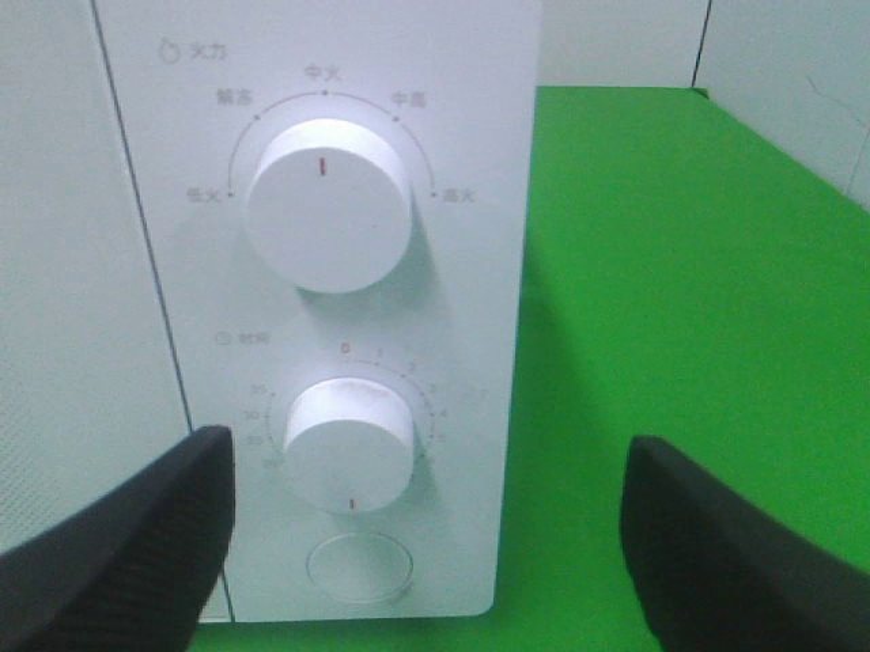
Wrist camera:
tool tip to the round button near (359,568), in tool frame
I need it in cm. Answer in a sentence. -> In the end effector's own frame, reaching the round button near (359,568) takes a move of 2.5 cm left, 9.9 cm down and 8.7 cm forward.
